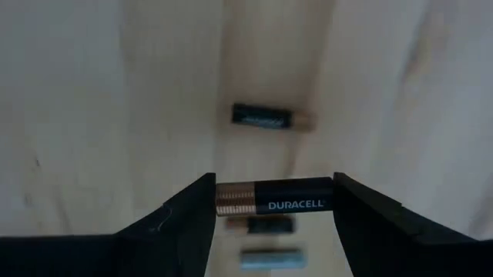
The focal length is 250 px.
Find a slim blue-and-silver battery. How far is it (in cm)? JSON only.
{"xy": [259, 260], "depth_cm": 17.3}
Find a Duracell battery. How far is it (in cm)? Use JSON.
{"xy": [290, 195], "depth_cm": 9.3}
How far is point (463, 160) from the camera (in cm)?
14.7
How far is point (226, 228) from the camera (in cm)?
16.2
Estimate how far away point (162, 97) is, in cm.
12.6
